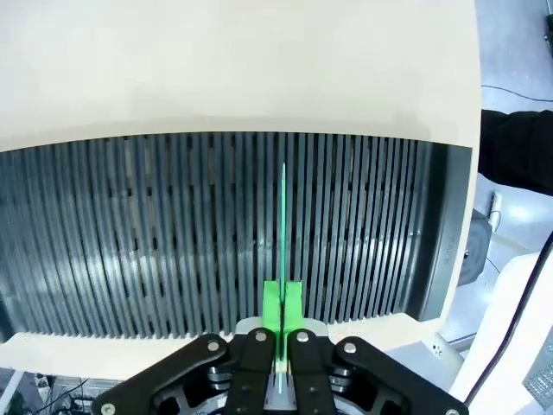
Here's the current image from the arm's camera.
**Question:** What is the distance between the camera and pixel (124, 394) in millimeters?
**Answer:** 71

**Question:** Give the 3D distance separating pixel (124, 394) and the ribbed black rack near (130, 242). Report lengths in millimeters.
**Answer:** 173

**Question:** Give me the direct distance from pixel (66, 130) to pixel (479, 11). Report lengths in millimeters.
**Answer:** 1823

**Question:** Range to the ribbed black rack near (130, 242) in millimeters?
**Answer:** 225

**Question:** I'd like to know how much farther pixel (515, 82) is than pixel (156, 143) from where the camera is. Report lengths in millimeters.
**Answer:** 1055

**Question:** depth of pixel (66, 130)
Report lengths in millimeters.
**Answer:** 209

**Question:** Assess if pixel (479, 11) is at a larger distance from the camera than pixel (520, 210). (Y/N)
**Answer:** N.

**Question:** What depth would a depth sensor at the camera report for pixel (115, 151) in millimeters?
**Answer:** 205

